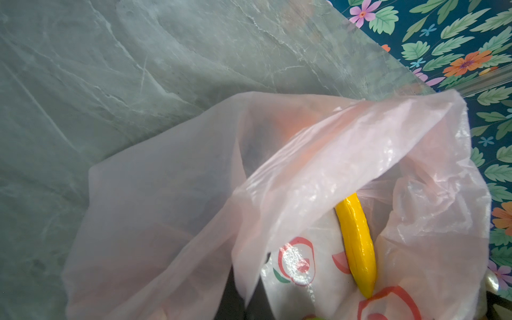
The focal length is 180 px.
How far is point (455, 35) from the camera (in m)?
0.424
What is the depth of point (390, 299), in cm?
19.0
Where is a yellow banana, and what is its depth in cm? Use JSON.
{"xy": [358, 241], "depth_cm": 20.8}
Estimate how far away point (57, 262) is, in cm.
10.9
